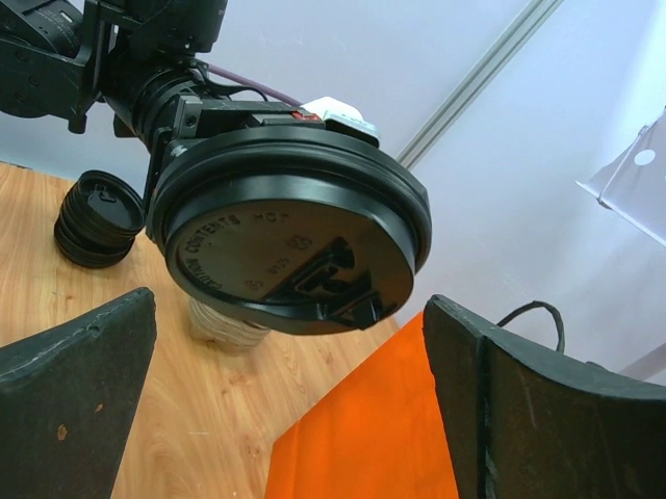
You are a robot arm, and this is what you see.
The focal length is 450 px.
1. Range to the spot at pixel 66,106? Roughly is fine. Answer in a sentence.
It's roughly 25 centimeters from the lens.
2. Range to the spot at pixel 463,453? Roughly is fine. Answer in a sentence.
It's roughly 11 centimeters from the lens.
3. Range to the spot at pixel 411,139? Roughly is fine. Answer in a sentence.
It's roughly 93 centimeters from the lens.
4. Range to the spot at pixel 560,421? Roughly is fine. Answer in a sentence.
It's roughly 7 centimeters from the lens.
